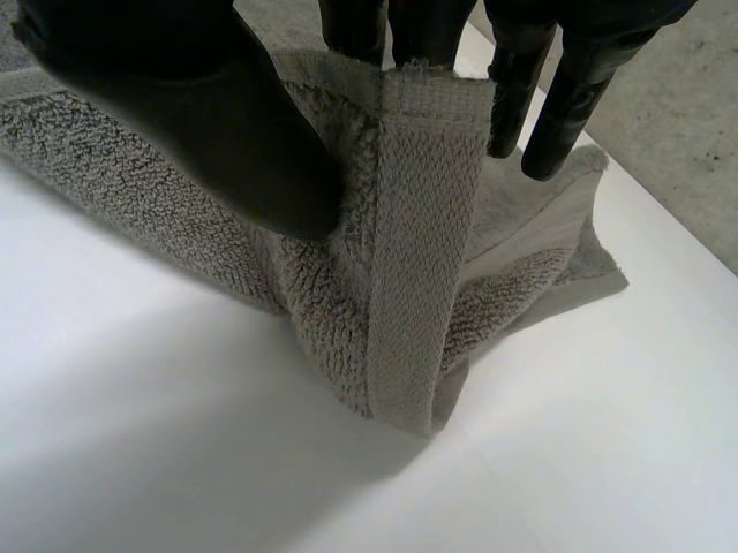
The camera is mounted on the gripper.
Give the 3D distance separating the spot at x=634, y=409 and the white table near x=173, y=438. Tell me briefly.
My estimate is 13.7 in.
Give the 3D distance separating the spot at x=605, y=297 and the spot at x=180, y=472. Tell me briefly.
My estimate is 15.3 in.
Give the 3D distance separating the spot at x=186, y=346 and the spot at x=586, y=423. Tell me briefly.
My estimate is 11.5 in.
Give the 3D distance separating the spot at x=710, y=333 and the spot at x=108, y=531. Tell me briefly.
My estimate is 21.2 in.
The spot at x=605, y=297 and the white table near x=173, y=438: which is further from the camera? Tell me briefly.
Looks like the spot at x=605, y=297.
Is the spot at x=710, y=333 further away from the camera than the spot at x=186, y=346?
Yes
